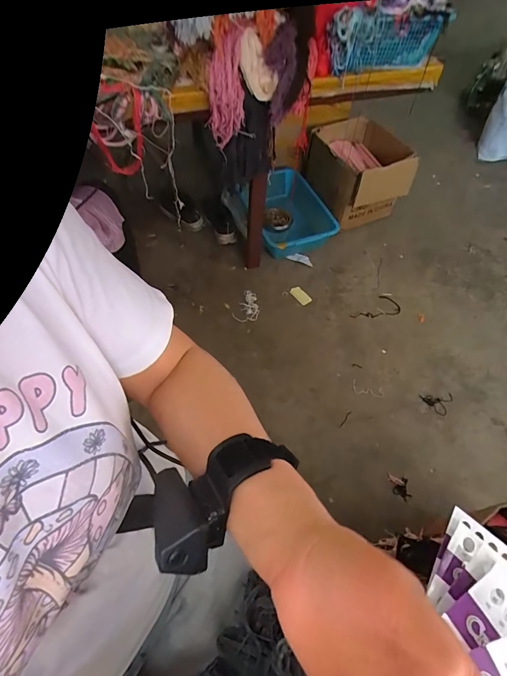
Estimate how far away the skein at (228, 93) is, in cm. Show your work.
Edges: (225, 31), (226, 144)
Real span ≈ 26.3 cm
Apparent span = √((226 − 225)² + (144 − 31)²) = 113 px
Focal length ≈ 360 px
Distance = focal length × real span / apparent span = 360 × 26.3 / 113 = 83.8 cm
